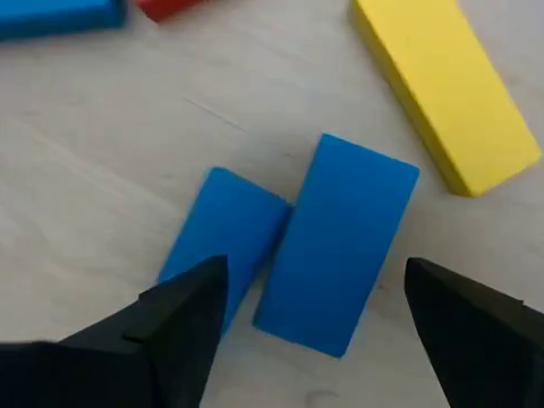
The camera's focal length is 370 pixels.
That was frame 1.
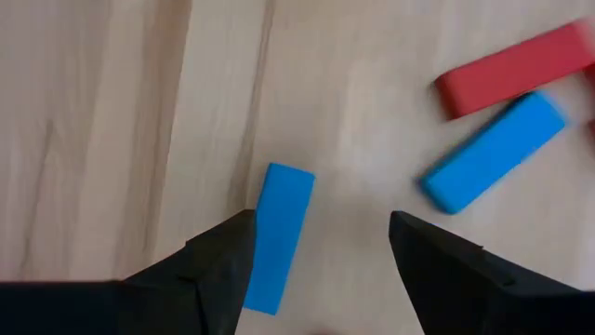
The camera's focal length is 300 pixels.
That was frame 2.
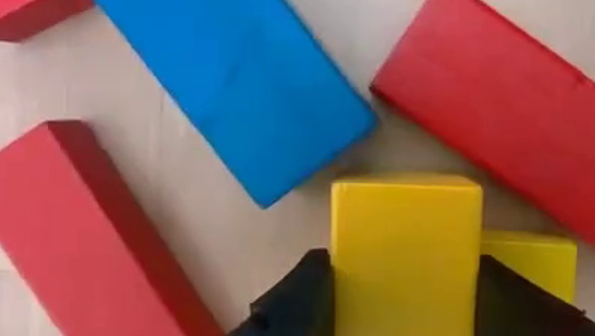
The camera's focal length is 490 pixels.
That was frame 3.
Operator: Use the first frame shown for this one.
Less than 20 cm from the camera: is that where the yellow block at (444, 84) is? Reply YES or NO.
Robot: YES
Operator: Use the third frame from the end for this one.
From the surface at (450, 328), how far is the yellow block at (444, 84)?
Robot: Roughly 7.2 cm.
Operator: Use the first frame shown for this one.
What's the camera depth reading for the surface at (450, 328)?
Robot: Maybe 8.1 cm.
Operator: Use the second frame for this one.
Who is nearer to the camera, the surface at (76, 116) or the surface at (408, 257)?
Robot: That's the surface at (408, 257).
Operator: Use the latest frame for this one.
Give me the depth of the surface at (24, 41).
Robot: About 13.7 cm.
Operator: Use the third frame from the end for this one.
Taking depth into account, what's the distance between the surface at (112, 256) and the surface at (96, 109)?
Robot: roughly 5.5 cm
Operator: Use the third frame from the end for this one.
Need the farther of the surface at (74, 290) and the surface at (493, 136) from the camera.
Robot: The surface at (74, 290) is further away.
